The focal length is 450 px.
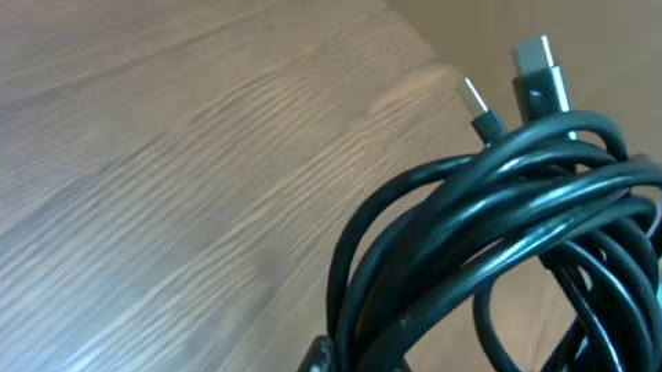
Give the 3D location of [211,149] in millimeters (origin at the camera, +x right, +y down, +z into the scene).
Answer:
(-126, -39, 493)

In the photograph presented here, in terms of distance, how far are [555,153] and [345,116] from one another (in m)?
0.51

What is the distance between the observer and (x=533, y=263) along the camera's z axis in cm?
62.0

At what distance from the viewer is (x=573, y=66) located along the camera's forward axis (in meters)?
0.67

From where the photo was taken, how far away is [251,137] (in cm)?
52.4

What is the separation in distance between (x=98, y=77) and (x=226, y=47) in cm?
15.8

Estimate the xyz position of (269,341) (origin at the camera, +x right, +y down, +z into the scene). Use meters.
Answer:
(-0.056, 0.144, 0.416)

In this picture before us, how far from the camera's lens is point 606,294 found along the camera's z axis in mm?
114

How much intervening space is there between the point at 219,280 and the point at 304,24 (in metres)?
0.41

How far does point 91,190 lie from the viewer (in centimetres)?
41.9

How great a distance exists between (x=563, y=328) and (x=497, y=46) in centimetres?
44.7

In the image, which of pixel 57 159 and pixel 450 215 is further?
pixel 57 159

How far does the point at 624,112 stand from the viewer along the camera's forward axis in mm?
654

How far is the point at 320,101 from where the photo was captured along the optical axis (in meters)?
0.60

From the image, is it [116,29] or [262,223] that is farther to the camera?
[116,29]

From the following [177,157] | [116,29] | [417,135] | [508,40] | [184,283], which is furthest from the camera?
[508,40]

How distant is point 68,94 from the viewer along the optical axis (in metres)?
0.46
